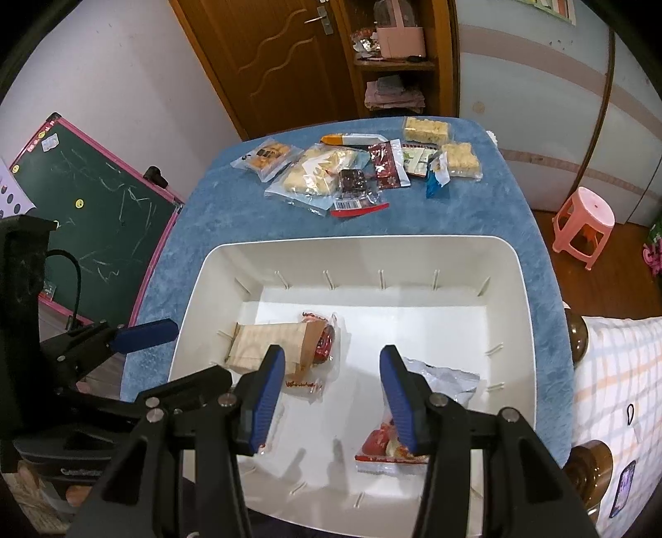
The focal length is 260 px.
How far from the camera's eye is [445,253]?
215mm

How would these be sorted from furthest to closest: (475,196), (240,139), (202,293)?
(240,139) > (475,196) > (202,293)

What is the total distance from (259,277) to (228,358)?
107 mm

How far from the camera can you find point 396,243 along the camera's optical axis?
0.726ft

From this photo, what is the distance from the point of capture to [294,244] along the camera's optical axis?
0.805 ft

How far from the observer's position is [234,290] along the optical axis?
11.79 inches

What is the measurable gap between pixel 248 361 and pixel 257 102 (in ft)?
5.438

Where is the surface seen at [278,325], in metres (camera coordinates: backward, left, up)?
(-0.253, 0.055, -0.041)

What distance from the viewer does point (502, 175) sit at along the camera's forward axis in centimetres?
32.2

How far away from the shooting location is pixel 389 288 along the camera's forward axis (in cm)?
27.7

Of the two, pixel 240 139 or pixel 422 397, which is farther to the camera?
pixel 240 139

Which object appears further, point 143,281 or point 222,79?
point 222,79

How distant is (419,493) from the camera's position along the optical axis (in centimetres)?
17.1

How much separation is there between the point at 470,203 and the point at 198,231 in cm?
45.9

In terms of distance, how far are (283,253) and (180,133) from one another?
128.7 cm

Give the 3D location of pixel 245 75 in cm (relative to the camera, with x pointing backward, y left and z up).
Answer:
(-107.1, 52.2, 127.3)

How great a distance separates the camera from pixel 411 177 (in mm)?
356

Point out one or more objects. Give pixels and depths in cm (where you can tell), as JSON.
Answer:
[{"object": "bin", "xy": [507, 317], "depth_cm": 18.9}, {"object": "red-and-white snack bag", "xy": [391, 451]}, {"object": "pink stool", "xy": [585, 225]}, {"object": "cracker pack", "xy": [269, 341]}]
